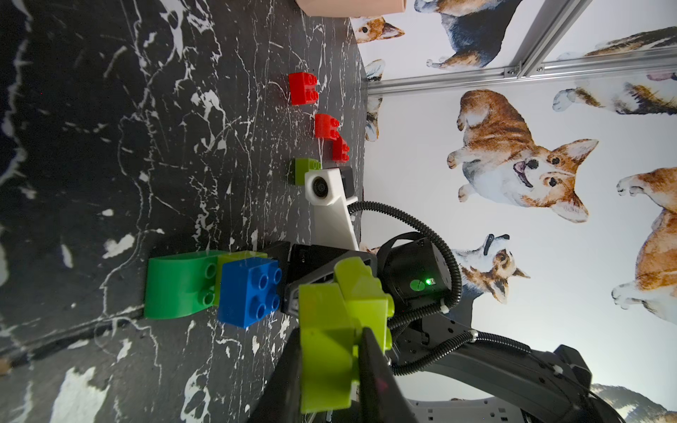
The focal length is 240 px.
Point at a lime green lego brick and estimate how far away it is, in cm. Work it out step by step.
Position in the image: (325, 320)
Edges: (301, 348), (352, 347)
Apparent size = √((352 − 301)² + (348 − 347)²) = 51 px
Physical size ≈ 1.8 cm
Distance = focal length × physical size ÷ apparent size = 240 × 1.8 ÷ 51 = 8.5 cm
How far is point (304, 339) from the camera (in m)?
0.08
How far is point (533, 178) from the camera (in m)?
0.65
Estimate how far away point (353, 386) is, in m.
0.09
